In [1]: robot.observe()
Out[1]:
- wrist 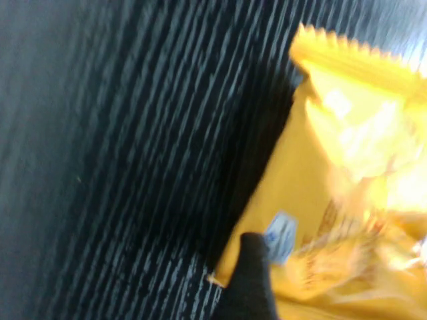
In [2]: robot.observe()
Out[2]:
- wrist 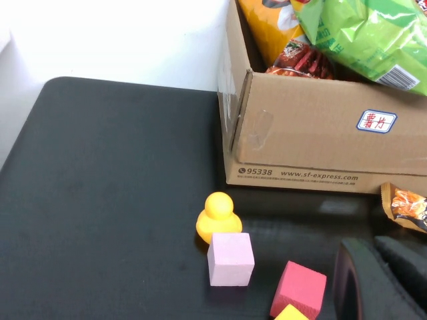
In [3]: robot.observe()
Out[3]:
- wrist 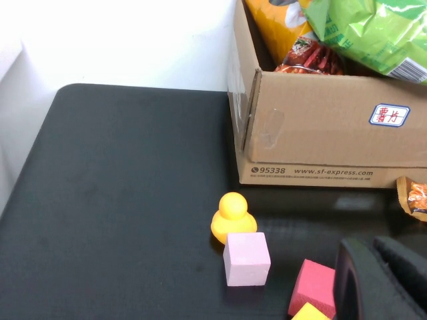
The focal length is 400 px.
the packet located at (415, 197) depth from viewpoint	18.7 inches
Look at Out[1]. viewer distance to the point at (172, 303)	3.0 inches
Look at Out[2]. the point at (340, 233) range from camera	17.9 inches
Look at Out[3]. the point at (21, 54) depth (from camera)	23.5 inches
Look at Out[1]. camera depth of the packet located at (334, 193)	4.8 inches
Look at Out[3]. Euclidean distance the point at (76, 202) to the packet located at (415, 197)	15.2 inches
